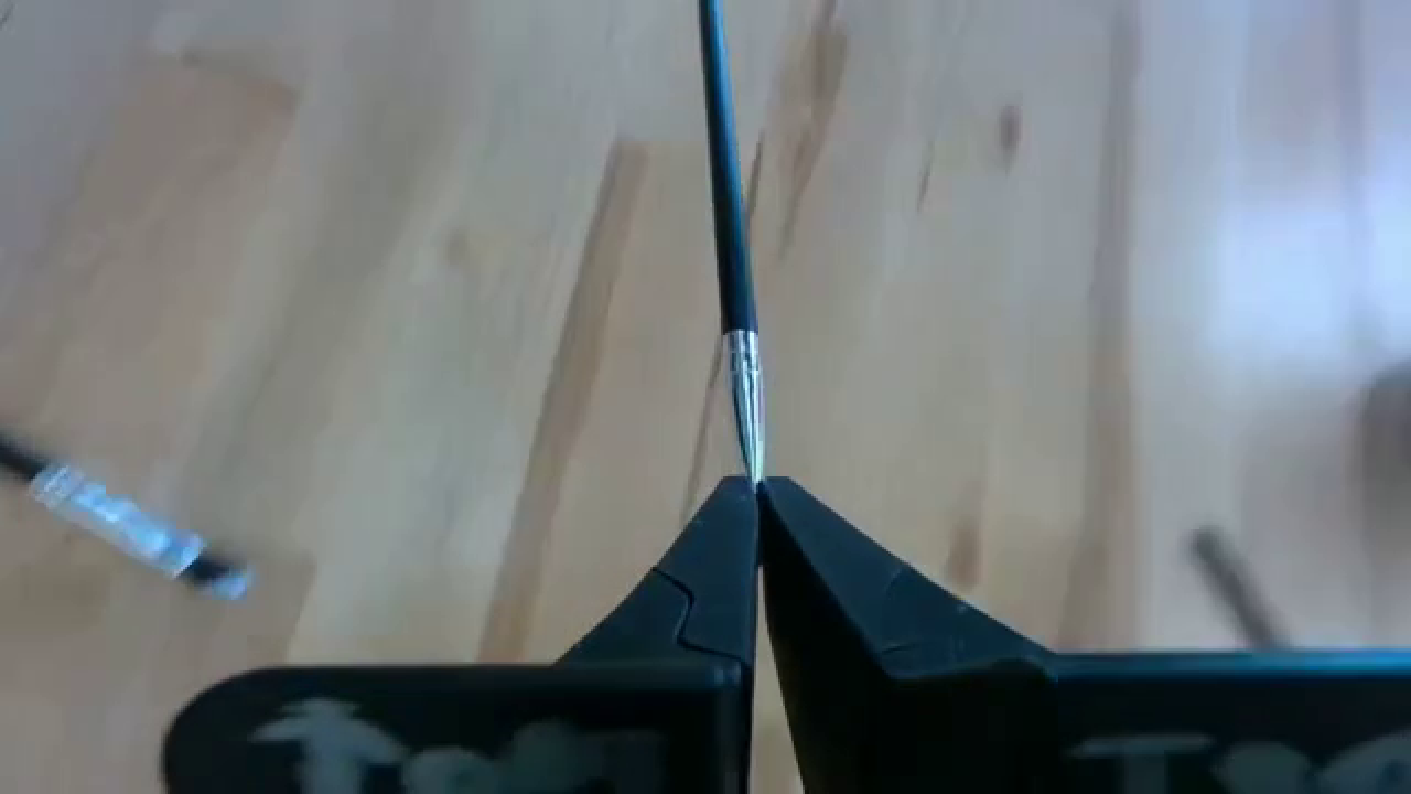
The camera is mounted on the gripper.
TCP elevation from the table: 89 millimeters.
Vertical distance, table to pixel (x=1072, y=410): 0 millimeters.
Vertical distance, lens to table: 196 millimeters.
